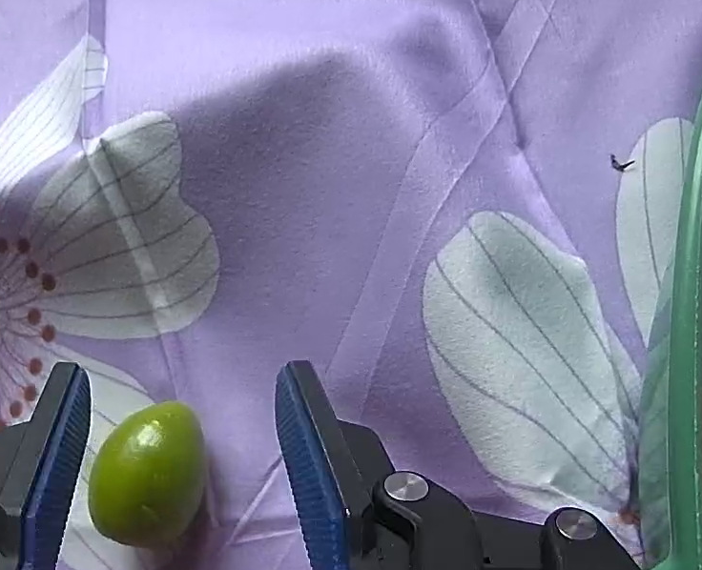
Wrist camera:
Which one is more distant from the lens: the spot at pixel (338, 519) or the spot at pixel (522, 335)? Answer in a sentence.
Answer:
The spot at pixel (522, 335) lies farther out.
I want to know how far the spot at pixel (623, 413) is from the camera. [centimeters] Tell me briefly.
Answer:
Depth: 13.8cm.
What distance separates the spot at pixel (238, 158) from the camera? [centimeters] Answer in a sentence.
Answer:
It's about 17.9cm away.
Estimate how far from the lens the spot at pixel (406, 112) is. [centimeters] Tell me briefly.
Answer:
Estimated at 16.1cm.
